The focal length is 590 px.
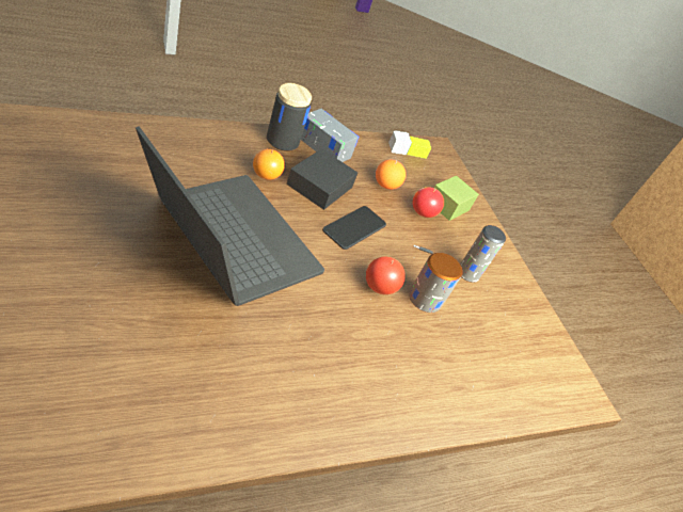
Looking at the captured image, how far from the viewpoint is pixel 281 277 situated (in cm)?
114.0

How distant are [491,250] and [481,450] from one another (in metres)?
0.812

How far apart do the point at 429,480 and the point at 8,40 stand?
2.415 metres

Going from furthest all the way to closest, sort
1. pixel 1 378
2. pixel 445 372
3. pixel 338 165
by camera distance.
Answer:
pixel 338 165
pixel 445 372
pixel 1 378

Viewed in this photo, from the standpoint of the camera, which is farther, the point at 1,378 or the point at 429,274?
the point at 429,274

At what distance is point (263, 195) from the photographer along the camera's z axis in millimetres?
1288

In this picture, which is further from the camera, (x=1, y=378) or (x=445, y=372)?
(x=445, y=372)

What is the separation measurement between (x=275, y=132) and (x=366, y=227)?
32.6 centimetres

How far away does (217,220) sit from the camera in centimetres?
119.5

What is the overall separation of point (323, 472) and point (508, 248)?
2.489 ft

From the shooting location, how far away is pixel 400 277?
116.7 cm

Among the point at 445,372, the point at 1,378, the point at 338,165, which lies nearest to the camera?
the point at 1,378

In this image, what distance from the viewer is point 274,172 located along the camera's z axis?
1313 mm

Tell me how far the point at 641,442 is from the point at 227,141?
1.663 m

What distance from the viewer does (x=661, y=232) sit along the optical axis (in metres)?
2.600

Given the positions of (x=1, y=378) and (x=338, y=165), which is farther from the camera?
(x=338, y=165)

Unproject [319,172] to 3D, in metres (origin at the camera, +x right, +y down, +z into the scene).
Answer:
(-0.050, -0.192, 1.342)

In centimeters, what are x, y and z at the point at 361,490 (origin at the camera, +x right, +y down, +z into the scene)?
(5.3, 62.8, 157.7)

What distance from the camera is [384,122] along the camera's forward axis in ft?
9.520

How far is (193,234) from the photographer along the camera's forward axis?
1072mm

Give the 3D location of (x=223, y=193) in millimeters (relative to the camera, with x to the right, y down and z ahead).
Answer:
(-253, -134, 1257)

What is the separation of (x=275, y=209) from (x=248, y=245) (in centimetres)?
13.3

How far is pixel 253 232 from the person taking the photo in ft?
3.945
